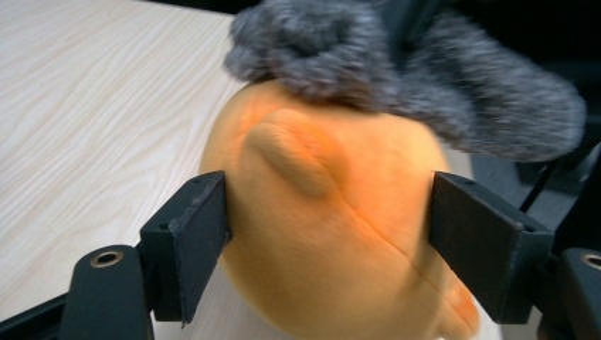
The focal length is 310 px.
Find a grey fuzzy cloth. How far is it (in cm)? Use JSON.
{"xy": [503, 109], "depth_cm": 12.4}
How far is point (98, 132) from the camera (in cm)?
24.7
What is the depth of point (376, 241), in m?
0.087
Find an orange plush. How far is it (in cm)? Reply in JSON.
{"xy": [336, 269], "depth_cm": 8.7}
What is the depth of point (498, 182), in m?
1.140
